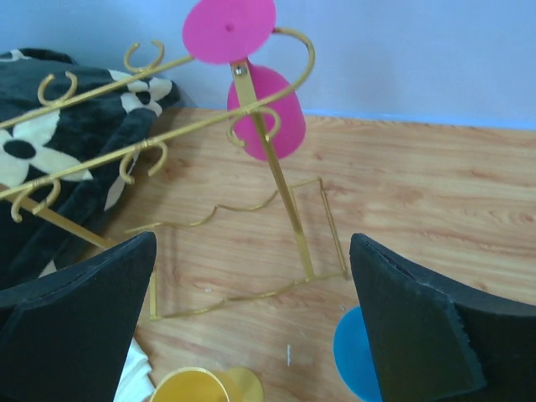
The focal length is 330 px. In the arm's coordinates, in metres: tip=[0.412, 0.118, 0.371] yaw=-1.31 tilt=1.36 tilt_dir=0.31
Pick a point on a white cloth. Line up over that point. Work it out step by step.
White cloth: at (135, 387)
Spot straight below the gripper: (314, 328)
Gap right in the image: about -0.258 m
Gap up in the image: about -0.074 m
Image right, in the arm's axes = (cos(yaw), sin(yaw)) = (cos(-1.31), sin(-1.31)) = (0.258, -0.966)
Image up, in the arm's axes = (-sin(yaw), cos(yaw)) = (0.966, 0.258)
Move = gap right * image right + gap up * image up = -0.258 * (0.258, -0.966) + (-0.074) * (0.966, 0.258) = (-0.138, 0.230) m
Goal = tip + move = (0.412, 0.118) + (-0.138, 0.230) = (0.274, 0.348) m
Length of the move = sqrt((-0.138)^2 + 0.230^2) = 0.268 m
Lined up before the move (within 0.02 m)? 0.268 >= 0.02, so no
